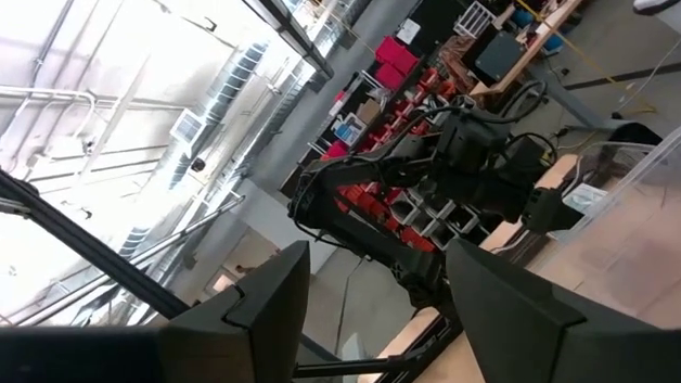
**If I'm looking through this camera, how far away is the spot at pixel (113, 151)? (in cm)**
353.5 centimeters

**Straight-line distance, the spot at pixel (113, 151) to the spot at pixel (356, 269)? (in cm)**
326.0 centimeters

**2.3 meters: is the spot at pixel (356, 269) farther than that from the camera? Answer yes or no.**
yes

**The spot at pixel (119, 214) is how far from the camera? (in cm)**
398.0 centimeters

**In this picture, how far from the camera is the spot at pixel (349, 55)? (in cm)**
487.7 centimeters

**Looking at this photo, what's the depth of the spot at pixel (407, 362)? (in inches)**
27.2 inches

